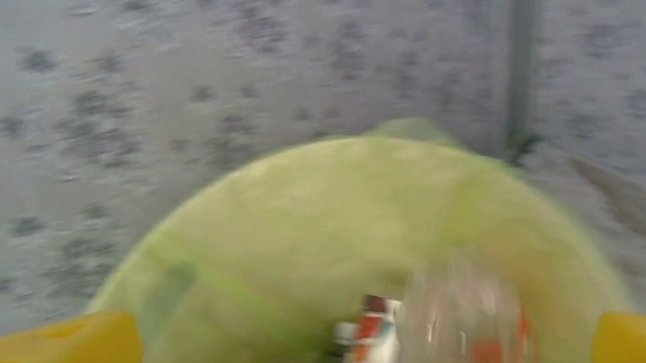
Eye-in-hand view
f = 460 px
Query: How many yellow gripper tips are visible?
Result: Two
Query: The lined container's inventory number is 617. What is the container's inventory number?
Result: 617
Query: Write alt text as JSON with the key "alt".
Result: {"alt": "Blurry view into a round, pale green-lined container holding a few items, with a patterned grey surface behind"}
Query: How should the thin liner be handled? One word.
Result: Gently
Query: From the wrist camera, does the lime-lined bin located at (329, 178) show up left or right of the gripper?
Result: Left.
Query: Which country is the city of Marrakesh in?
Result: Morocco
